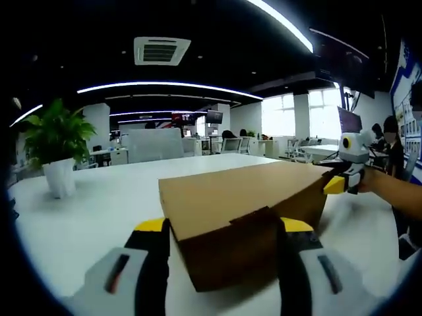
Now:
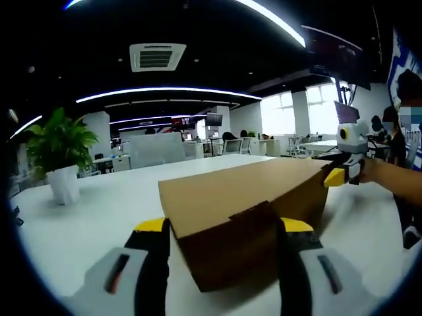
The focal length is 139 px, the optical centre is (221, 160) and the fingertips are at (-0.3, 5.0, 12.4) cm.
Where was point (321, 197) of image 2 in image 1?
[319, 204]
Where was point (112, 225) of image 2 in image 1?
[109, 221]
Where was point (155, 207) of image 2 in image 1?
[155, 205]
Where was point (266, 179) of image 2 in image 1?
[266, 183]
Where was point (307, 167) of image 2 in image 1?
[308, 173]
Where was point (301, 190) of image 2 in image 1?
[301, 196]
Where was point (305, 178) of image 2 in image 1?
[306, 185]
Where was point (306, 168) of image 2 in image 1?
[306, 173]
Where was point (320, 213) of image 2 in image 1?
[318, 219]
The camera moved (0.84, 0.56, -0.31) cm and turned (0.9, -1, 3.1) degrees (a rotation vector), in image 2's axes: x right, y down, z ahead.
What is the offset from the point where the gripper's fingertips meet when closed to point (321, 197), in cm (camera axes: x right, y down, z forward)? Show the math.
Same point in image 1: (319, 204)
Lens distortion: too large to triangulate
Depth ≈ 20.1 cm
Right of the camera ≈ 18.5 cm
Down from the camera ≈ 7.0 cm
From the fingertips = (right, down, depth) - fingertips = (18.5, 7.0, 20.1) - (-0.3, 5.0, 12.4) = (18.8, 2.0, 7.7) cm
Would the fingertips close on that exact spot? no
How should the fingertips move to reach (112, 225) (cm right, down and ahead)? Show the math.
Same point in image 1: (109, 221)
Lens distortion: too large to triangulate
Depth ≈ 20.3 cm
Right of the camera ≈ -23.3 cm
Down from the camera ≈ 14.0 cm
From the fingertips = (right, down, depth) - fingertips = (-23.3, 14.0, 20.3) - (-0.3, 5.0, 12.4) = (-23.0, 9.0, 7.9) cm
Would the fingertips close on that exact spot? no
